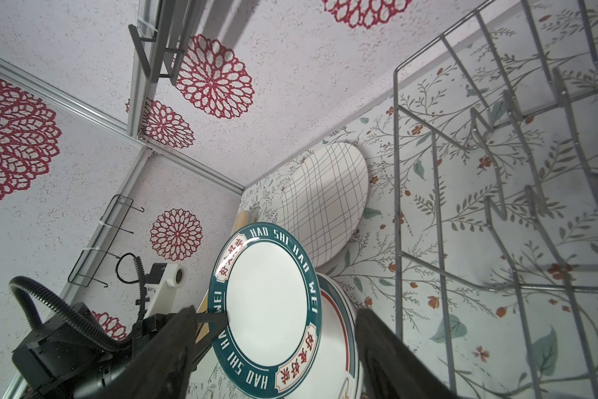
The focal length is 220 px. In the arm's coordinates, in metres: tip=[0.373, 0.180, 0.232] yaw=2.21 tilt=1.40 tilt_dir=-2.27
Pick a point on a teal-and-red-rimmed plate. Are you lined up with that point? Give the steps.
Teal-and-red-rimmed plate: at (267, 304)
Going straight down, the gripper lands at: (500, 388)
Offset right in the picture ~ -0.147 m
Offset up in the picture ~ 0.079 m
Picture right, in the arm's axes = (cos(yaw), sin(yaw)) = (cos(2.21), sin(2.21)) = (-0.597, 0.803)
Picture up, in the arm's axes = (-sin(yaw), cos(yaw)) = (-0.803, -0.597)
Move = offset right * picture right + offset up * picture up = -0.147 * (-0.597, 0.803) + 0.079 * (-0.803, -0.597) = (0.024, -0.165) m
Target = tip + move = (0.373, 0.180) + (0.024, -0.165) = (0.397, 0.015) m
Length of the move = sqrt(0.024**2 + (-0.165)**2) = 0.167 m
Lined up (within 0.02 m)? 0.167 >= 0.02, so no
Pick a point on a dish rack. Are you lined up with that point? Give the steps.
Dish rack: at (477, 206)
Going straight down, the gripper lands at: (500, 388)
Offset right in the picture ~ 0.069 m, after correcting for the viewing angle (in raw pixels, the point is left of the landing spot)
Offset up in the picture ~ 0.141 m
Picture right, in the arm's axes = (cos(yaw), sin(yaw)) = (cos(2.21), sin(2.21)) = (-0.597, 0.803)
Picture up, in the arm's axes = (-sin(yaw), cos(yaw)) = (-0.803, -0.597)
Move = offset right * picture right + offset up * picture up = 0.069 * (-0.597, 0.803) + 0.141 * (-0.803, -0.597) = (-0.154, -0.029) m
Target = tip + move = (0.373, 0.180) + (-0.154, -0.029) = (0.219, 0.151) m
Length of the move = sqrt((-0.154)**2 + (-0.029)**2) = 0.157 m
Lined up (within 0.02 m)? 0.157 >= 0.02, so no
